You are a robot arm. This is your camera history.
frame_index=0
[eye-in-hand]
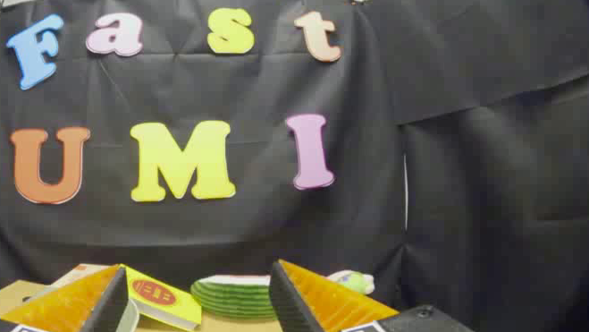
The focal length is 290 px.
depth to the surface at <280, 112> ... 1.060 meters.
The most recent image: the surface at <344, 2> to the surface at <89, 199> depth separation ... 0.449 meters.
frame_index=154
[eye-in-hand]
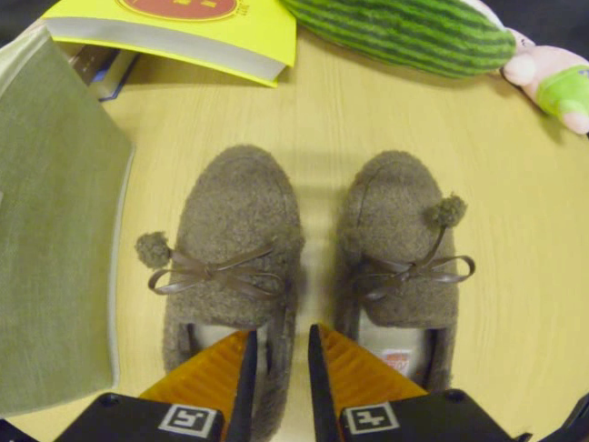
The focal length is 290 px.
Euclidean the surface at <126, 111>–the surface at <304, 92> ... 0.195 meters.
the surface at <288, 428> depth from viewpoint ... 0.170 meters.
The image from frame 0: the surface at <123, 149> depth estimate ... 0.865 meters.
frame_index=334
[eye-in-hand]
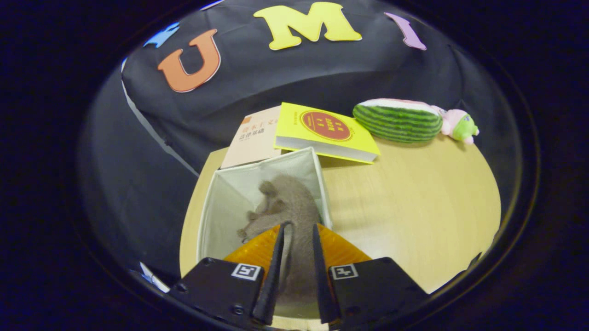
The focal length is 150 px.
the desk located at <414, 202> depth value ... 0.254 meters.
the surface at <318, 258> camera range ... 0.080 meters.
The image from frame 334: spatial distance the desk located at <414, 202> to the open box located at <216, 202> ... 0.410 meters.
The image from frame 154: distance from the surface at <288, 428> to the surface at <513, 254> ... 0.273 meters.
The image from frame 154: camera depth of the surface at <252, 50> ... 0.229 meters.
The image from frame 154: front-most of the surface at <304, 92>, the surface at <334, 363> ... The surface at <334, 363>.
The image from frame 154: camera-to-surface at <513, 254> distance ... 0.230 meters.
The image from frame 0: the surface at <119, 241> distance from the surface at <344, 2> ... 1.586 meters.
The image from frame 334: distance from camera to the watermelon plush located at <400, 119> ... 0.298 meters.
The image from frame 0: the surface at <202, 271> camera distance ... 0.898 meters.
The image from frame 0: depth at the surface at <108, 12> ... 0.905 meters.
